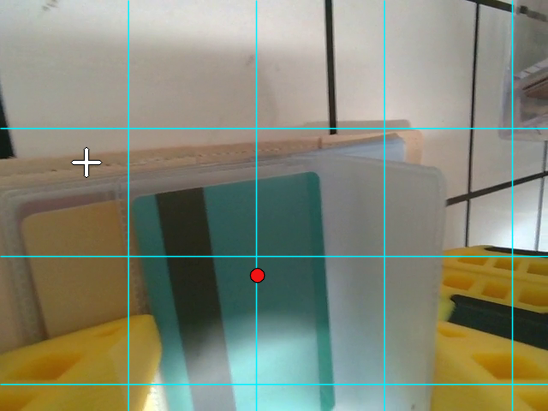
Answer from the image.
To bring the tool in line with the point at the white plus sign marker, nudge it left.
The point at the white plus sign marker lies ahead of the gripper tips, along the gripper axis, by 1.0 cm.
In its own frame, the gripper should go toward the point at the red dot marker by 0.6 cm left and 0.7 cm up.
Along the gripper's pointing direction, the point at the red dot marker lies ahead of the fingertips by 1.5 cm.
